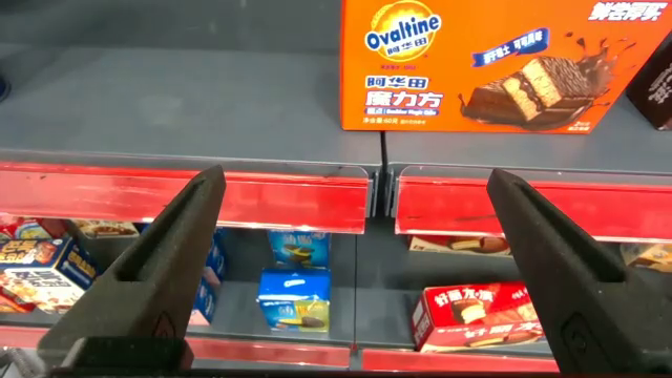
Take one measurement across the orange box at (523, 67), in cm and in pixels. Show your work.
Actual span: about 18.0 cm
Edges: (340, 67), (643, 67)
Span in pixels = 643 - 340 = 303 px
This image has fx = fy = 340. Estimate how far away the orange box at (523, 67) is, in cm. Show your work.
Distance = focal length * actual span / span in pixels = 340 * 18.0 / 303 = 20.2 cm
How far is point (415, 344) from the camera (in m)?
0.537
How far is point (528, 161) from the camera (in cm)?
22.8
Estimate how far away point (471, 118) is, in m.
0.236
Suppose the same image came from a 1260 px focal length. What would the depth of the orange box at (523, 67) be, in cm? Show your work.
Distance = focal length * actual span / span in pixels = 1260 * 18.0 / 303 = 74.9 cm
